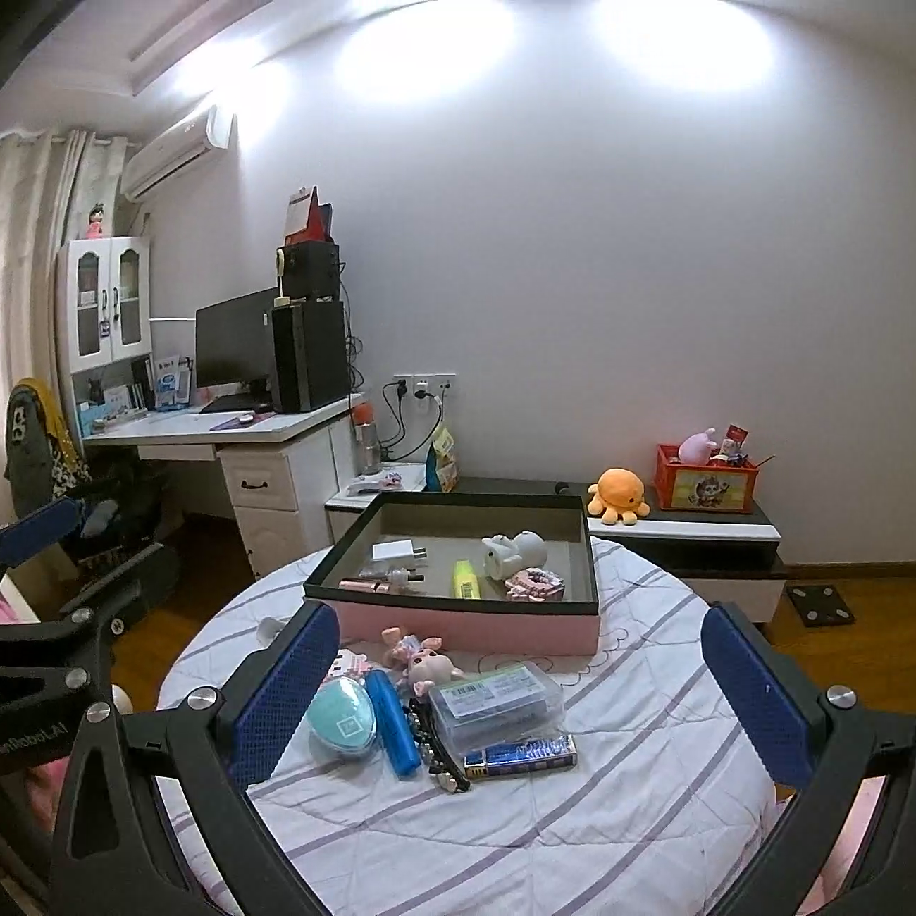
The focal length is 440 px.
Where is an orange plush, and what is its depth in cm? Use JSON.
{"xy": [618, 495], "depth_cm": 127.8}
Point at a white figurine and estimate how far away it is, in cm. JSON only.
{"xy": [516, 552], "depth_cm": 46.0}
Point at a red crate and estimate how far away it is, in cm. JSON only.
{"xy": [706, 480], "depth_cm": 129.9}
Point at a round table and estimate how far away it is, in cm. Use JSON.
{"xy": [632, 797], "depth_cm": 22.8}
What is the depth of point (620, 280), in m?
1.319
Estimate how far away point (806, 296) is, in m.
1.211
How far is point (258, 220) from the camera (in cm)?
139.1
